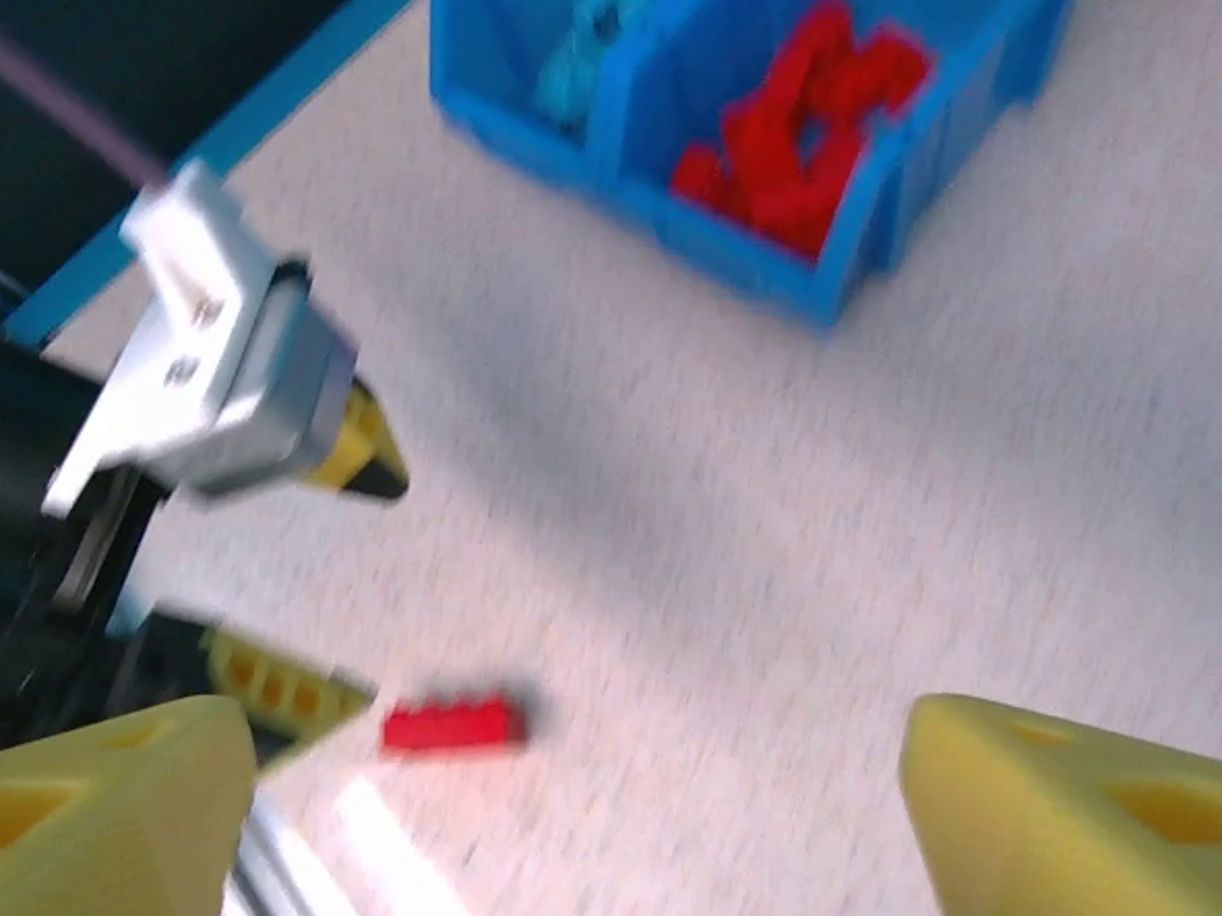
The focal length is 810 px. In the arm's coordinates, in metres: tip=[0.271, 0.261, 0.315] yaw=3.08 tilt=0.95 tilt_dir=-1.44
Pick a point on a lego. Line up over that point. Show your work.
Lego: at (439, 726)
Going straight down, the gripper lands at: (752, 807)
Offset right in the image ≈ -0.139 m
Offset up in the image ≈ 0.037 m
Image right, in the arm's axes = (cos(yaw), sin(yaw)) = (cos(3.08), sin(3.08)) = (-0.998, 0.062)
Image up, in the arm's axes = (-sin(yaw), cos(yaw)) = (-0.062, -0.998)
Move = offset right · image right + offset up · image up = -0.139 · (-0.998, 0.062) + 0.037 · (-0.062, -0.998) = (0.136, -0.046) m
New position = tip + move = (0.271, 0.261) + (0.136, -0.046) = (0.407, 0.215) m
Distance to move = √(0.136² + (-0.046)²) = 0.144 m
Lined up to begin with (within 0.02 m)? 0.144 ≥ 0.02, so no
